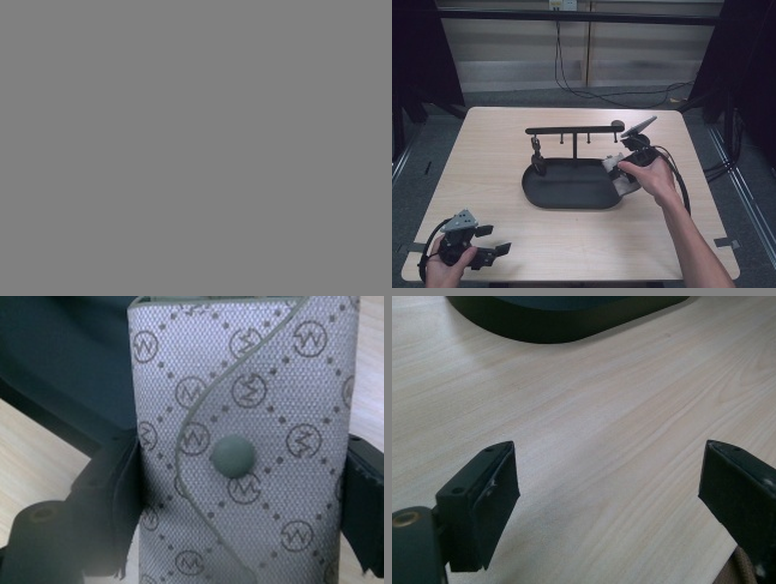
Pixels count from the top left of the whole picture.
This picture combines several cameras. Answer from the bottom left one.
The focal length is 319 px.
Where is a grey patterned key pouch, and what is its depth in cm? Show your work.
Pixel: (246, 448)
Edge pixels: (139, 436), (346, 436)
Size in pixels = 346 - 139 = 207 px
Actual size ≈ 5.3 cm
Depth = focal length × actual size / size in pixels = 319 × 5.3 / 207 = 8.2 cm
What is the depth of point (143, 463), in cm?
8.7
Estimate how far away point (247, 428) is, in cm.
7.7
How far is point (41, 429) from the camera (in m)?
0.238
